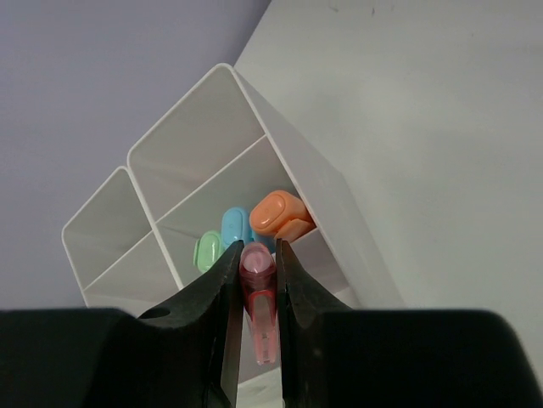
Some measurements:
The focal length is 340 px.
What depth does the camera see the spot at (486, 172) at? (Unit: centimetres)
20.3 centimeters.
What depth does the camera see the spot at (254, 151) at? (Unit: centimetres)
17.7 centimeters.
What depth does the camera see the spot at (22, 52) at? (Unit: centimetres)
33.7 centimeters.
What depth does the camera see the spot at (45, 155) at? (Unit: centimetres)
38.1 centimeters.
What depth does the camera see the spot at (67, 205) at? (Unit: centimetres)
41.4 centimeters.
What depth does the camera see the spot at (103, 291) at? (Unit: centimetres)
24.9 centimeters.
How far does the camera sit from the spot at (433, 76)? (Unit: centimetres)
24.8 centimeters.
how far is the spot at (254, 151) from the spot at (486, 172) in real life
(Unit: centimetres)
14.3 centimeters.
